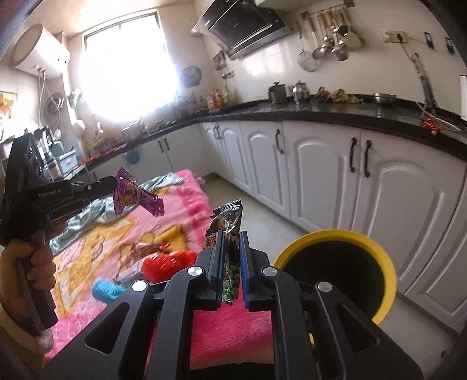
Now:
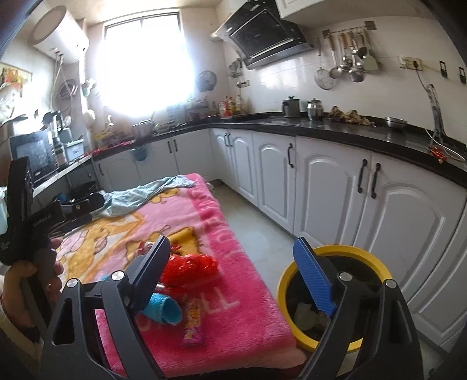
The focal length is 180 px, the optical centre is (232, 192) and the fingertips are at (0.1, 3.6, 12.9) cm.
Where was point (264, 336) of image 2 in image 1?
[250, 331]
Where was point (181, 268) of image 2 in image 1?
[164, 266]
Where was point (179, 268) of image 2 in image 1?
[162, 267]
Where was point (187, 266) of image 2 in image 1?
[171, 264]
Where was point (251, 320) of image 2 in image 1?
[237, 314]
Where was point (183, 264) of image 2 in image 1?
[166, 262]
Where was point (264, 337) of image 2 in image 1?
[250, 332]
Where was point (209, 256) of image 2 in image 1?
[194, 252]
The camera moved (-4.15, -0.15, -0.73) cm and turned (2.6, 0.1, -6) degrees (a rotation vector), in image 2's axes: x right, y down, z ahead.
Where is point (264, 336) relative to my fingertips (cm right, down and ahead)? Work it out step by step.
Match in image 1: (250, 331)
Lens distortion: too large to triangulate
Depth by eye ~ 19.1 cm
Right of the camera ~ 4.7 cm
Down from the camera ~ 20.6 cm
Offset = (right, down, depth) - fingertips = (4.7, 20.6, 19.1) - (0.1, 3.6, 12.9) = (4.6, 17.0, 6.2) cm
Would the fingertips close on that exact spot? no
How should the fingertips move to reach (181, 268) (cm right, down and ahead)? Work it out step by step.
Match in image 1: (164, 266)
Lens distortion: too large to triangulate
Depth by eye ~ 26.6 cm
Right of the camera ~ -8.2 cm
Down from the camera ~ 12.3 cm
Offset = (right, down, depth) - fingertips = (-8.2, 12.3, 26.6) - (0.1, 3.6, 12.9) = (-8.3, 8.7, 13.7) cm
Would the fingertips close on that exact spot? no
